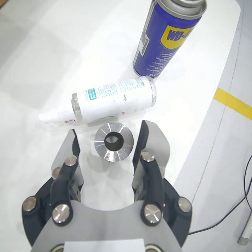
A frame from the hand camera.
Operator: Could you tell me the width of the white bottle at pixel (x=111, y=99)?
1: 3.5 centimetres
2: 2.2 centimetres
Robot: 1: 3.5 centimetres
Operator: Between the blue spray can at pixel (x=169, y=36) and the white table at pixel (x=16, y=79), how far is it?
1: 5.1 centimetres
2: 10.1 centimetres
3: 20.1 centimetres
Robot: 3: 20.1 centimetres
Operator: The white bottle at pixel (x=111, y=99), length end to end?
1: 20.9 centimetres
2: 48.4 centimetres
3: 31.8 centimetres
4: 13.7 centimetres
Robot: 4: 13.7 centimetres
